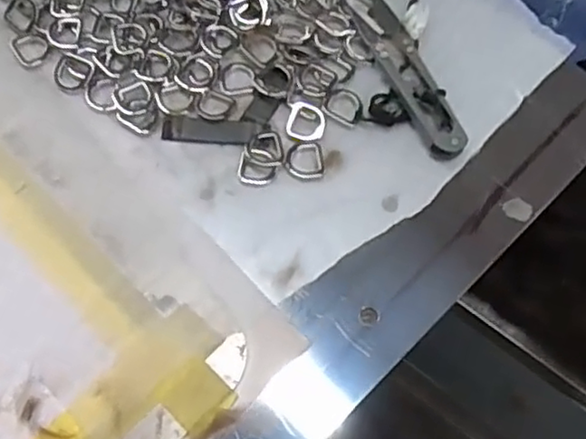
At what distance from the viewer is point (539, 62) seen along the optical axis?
1.123 ft

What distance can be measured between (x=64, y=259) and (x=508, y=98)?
0.724 feet

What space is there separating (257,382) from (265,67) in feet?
0.503

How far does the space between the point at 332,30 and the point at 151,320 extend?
0.171 metres

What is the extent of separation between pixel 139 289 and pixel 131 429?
0.191ft

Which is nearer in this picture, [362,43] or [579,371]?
[362,43]

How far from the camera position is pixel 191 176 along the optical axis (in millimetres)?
311

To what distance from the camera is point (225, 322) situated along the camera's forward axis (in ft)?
0.925

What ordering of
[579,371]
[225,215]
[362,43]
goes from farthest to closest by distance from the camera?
[579,371] > [362,43] > [225,215]

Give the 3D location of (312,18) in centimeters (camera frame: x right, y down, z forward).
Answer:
(1.0, -10.1, 34.7)

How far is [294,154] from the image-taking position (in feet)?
1.036

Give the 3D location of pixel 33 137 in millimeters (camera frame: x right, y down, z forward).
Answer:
(-122, -38, 316)

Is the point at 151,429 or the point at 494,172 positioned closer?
the point at 151,429

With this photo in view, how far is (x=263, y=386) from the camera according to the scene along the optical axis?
27.4 cm

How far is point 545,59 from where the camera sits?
34.3cm

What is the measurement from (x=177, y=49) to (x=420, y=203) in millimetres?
141

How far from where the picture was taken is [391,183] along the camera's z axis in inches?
12.35

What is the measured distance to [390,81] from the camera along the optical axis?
332 millimetres

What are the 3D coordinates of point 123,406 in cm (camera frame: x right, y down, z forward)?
(-6.7, 7.5, 26.4)

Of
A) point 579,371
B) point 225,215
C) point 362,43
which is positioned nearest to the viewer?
point 225,215

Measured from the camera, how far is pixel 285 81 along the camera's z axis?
0.332 meters

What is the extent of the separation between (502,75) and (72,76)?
20.9cm

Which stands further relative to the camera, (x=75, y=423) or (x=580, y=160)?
(x=580, y=160)
